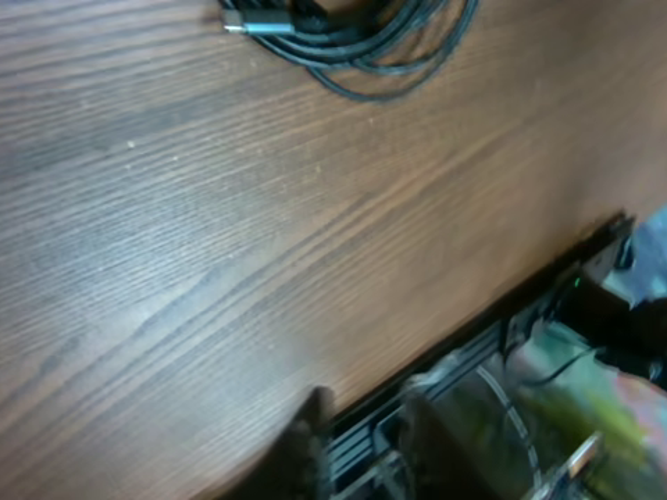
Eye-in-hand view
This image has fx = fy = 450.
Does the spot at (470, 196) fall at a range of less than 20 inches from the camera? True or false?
true

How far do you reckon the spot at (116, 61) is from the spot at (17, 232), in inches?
3.2 inches

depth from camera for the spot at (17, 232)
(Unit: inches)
7.7 inches

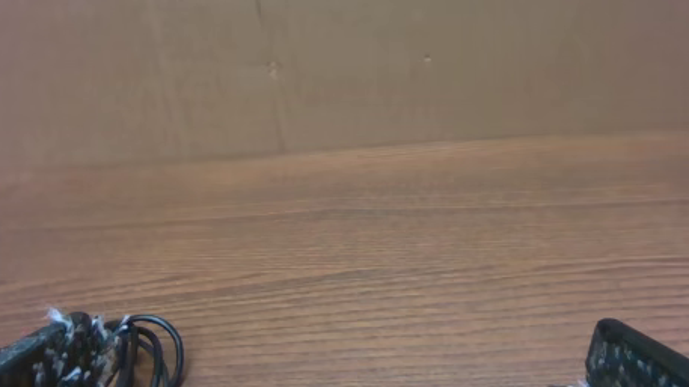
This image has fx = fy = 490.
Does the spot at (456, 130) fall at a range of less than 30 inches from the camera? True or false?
true

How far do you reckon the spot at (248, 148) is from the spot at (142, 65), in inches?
6.7 inches

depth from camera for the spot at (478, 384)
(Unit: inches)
11.9 inches

